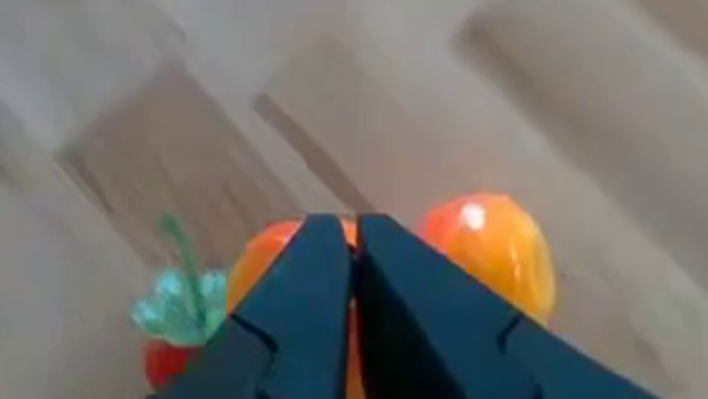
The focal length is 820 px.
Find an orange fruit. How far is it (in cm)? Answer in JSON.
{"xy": [480, 229], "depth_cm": 16.3}
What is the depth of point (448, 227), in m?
0.167
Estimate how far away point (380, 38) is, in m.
0.201
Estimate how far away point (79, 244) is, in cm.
18.5
